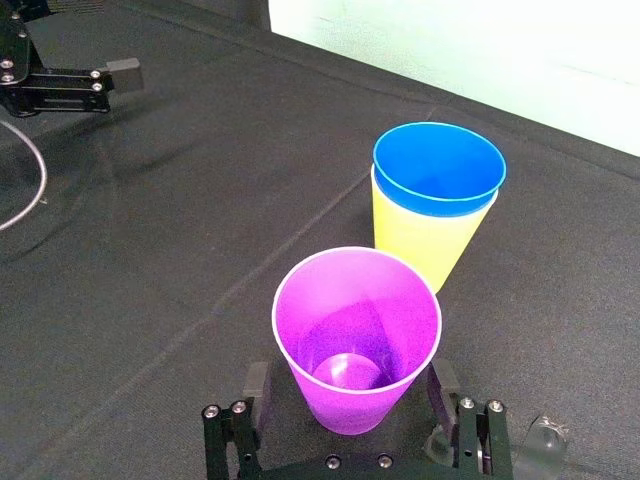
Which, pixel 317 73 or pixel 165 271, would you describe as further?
pixel 317 73

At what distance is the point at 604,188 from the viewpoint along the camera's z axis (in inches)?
12.40

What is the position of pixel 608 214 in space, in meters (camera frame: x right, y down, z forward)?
(0.216, -0.024, 0.296)

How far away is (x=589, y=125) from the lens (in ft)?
1.908

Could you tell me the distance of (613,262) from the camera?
0.266 m

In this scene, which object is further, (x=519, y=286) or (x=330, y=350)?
(x=519, y=286)

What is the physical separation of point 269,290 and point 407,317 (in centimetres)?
10.7

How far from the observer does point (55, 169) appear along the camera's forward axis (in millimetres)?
339

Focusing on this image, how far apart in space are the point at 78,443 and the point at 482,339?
8.74 inches

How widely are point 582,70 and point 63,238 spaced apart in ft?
2.161

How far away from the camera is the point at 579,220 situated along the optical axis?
0.292 m

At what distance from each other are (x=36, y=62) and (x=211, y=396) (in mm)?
220

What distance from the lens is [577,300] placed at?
0.247 meters

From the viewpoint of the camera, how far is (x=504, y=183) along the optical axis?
1.054ft

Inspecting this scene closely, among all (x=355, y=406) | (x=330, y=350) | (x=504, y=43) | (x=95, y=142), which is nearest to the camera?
(x=355, y=406)

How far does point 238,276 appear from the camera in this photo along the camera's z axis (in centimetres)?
26.2

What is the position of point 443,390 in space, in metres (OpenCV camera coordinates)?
(0.048, 0.058, 0.157)

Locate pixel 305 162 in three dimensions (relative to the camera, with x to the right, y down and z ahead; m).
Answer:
(-0.016, -0.073, 0.342)

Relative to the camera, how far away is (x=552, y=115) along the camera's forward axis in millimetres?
608

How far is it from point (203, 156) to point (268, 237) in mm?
119

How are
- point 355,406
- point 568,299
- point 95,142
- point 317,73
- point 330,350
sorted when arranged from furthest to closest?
point 317,73 > point 95,142 > point 568,299 > point 330,350 > point 355,406

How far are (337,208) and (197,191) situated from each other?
11.5cm

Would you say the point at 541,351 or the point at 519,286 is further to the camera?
the point at 519,286
